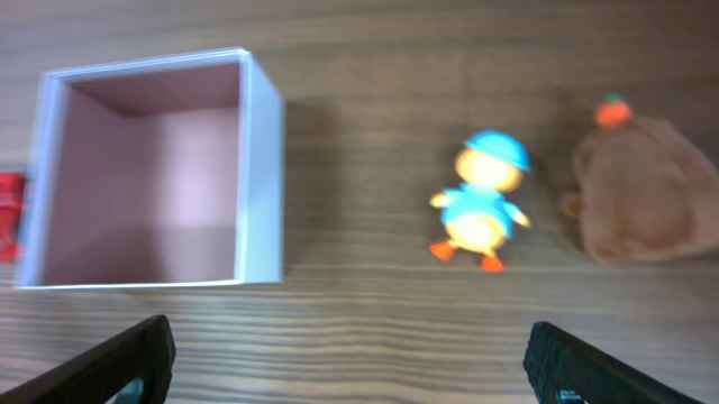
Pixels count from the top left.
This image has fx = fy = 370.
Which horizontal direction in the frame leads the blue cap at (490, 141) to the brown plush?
Right
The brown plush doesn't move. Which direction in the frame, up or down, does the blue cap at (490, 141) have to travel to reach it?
Down
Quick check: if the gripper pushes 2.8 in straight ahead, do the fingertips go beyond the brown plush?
No
